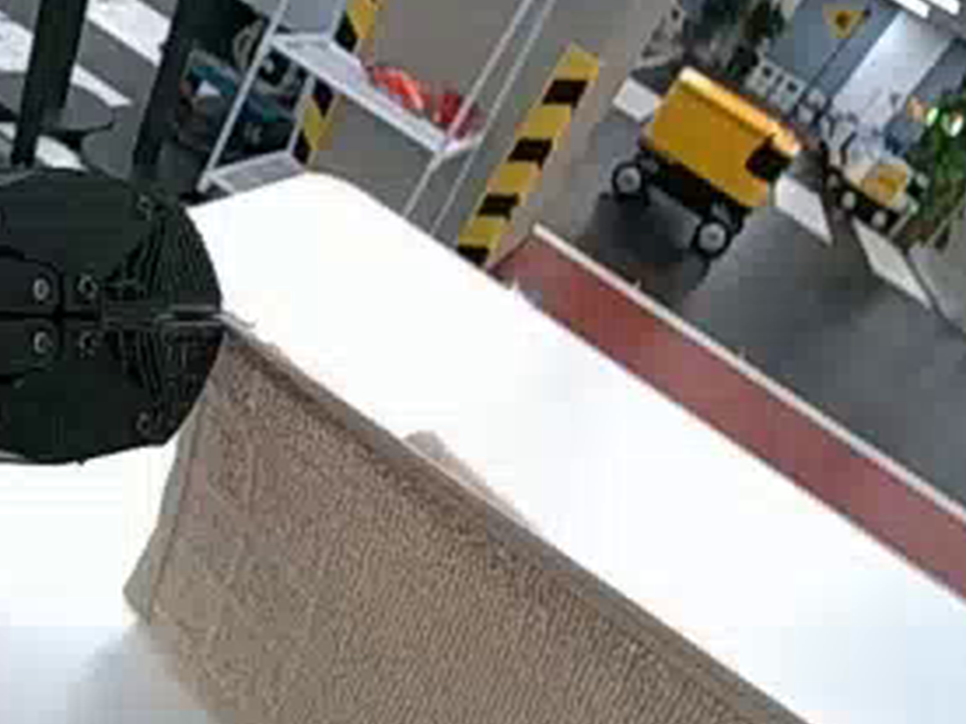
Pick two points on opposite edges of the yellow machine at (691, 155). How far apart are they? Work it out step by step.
True size ≈ 72.0 cm
Edges: (649, 127), (765, 205)
Size in the image = √((765 − 649)² + (205 − 127)²) = 140 px
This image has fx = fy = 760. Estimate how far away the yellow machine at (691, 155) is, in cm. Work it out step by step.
Distance = focal length × true size ÷ size in the image = 760 × 72.0 ÷ 140 = 390.9 cm
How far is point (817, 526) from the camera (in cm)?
55.8
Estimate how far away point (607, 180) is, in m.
4.396
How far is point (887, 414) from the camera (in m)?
3.435
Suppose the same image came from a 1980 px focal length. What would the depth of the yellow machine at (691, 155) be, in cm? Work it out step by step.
Distance = focal length × true size ÷ size in the image = 1980 × 72.0 ÷ 140 = 1018.3 cm
